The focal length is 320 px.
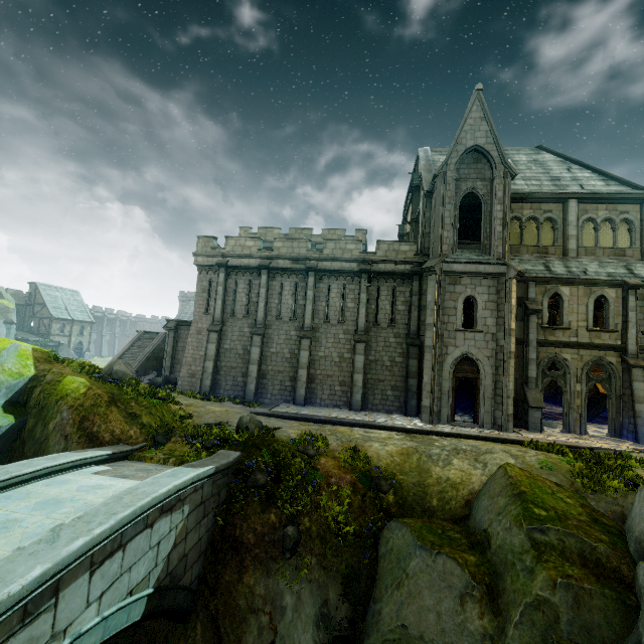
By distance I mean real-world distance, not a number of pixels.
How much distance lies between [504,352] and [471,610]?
41.9 ft

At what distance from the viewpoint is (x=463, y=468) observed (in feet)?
38.2

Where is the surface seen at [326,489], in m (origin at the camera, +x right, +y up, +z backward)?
(0.15, -5.61, -10.79)

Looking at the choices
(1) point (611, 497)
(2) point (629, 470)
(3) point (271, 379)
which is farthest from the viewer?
(3) point (271, 379)

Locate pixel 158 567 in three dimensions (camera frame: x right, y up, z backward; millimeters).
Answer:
(-3400, -5095, -6695)

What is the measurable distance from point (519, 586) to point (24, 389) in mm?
15006

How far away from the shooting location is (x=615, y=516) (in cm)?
890

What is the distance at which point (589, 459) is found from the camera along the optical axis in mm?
12094

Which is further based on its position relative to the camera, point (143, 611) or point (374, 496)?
point (374, 496)

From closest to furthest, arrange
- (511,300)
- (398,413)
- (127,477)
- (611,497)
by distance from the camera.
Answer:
(127,477) < (611,497) < (511,300) < (398,413)

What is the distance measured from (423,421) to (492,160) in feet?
49.7

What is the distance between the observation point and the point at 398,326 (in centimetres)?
2031

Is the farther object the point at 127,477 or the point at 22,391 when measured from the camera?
the point at 22,391

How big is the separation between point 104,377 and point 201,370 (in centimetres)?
949

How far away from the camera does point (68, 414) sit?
409 inches

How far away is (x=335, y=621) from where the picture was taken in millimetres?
8625

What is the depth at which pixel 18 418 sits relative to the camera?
32.6 feet

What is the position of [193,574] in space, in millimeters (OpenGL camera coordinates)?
(-3272, -6428, -8211)

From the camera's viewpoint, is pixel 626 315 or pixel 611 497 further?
pixel 626 315

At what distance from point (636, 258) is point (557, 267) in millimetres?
4923

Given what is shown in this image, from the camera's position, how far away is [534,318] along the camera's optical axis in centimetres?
1783

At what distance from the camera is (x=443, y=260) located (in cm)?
1788

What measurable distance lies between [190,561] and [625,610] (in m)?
9.07
